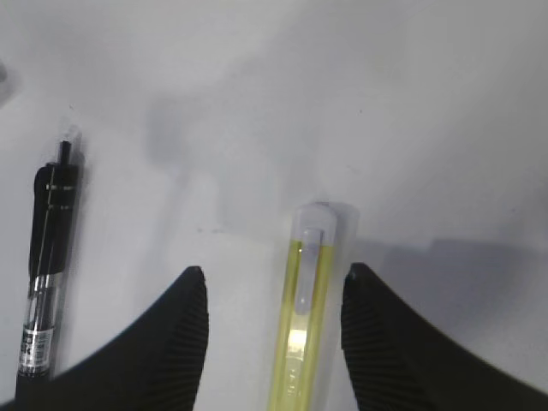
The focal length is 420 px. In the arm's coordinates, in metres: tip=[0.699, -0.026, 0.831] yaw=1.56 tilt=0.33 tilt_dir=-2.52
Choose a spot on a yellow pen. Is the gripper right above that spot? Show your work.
Yellow pen: pixel (314, 220)
Going straight down, the gripper lands at: (286, 247)
Offset right in the image ≈ 0.010 m
Offset up in the image ≈ 0.010 m
Image right, in the arm's axes = (cos(yaw), sin(yaw)) = (cos(1.56), sin(1.56)) = (0.011, 1.000)
Image up, in the arm's axes = (-sin(yaw), cos(yaw)) = (-1.000, 0.011)
Move = offset right · image right + offset up · image up = 0.010 · (0.011, 1.000) + 0.010 · (-1.000, 0.011) = (-0.010, 0.010) m
Target = tip + move = (0.699, -0.026) + (-0.010, 0.010) = (0.689, -0.016) m
Length of the move = √((-0.010)² + 0.010²) = 0.014 m
Lined up (within 0.02 m)? 0.014 < 0.02, so yes
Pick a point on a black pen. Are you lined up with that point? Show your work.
Black pen: pixel (56, 181)
Going straight down, the gripper lands at: (286, 247)
Offset right in the image ≈ -0.088 m
Offset up in the image ≈ 0.021 m
Image right, in the arm's axes = (cos(yaw), sin(yaw)) = (cos(1.56), sin(1.56)) = (0.011, 1.000)
Image up, in the arm's axes = (-sin(yaw), cos(yaw)) = (-1.000, 0.011)
Move = offset right · image right + offset up · image up = -0.088 · (0.011, 1.000) + 0.021 · (-1.000, 0.011) = (-0.022, -0.088) m
Target = tip + move = (0.699, -0.026) + (-0.022, -0.088) = (0.677, -0.114) m
Length of the move = √((-0.022)² + (-0.088)²) = 0.091 m
Lined up (within 0.02 m)? 0.091 ≥ 0.02, so no
